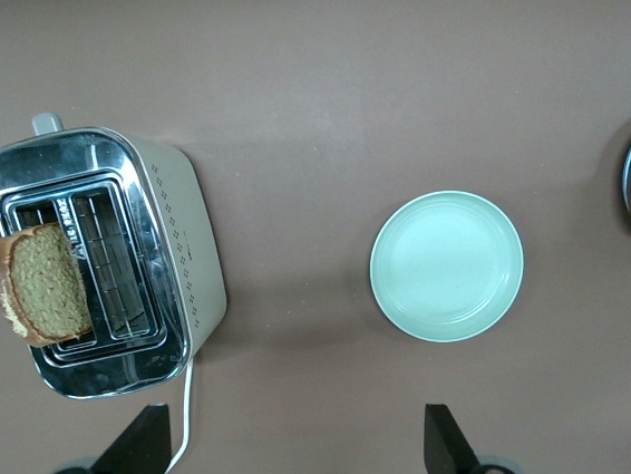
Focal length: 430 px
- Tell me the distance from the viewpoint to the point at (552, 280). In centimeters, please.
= 57.2
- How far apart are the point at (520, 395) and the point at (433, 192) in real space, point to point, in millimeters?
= 316
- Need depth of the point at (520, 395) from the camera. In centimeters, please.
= 59.4
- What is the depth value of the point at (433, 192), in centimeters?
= 55.3
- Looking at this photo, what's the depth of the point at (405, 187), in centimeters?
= 56.2
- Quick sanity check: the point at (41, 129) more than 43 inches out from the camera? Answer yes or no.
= No
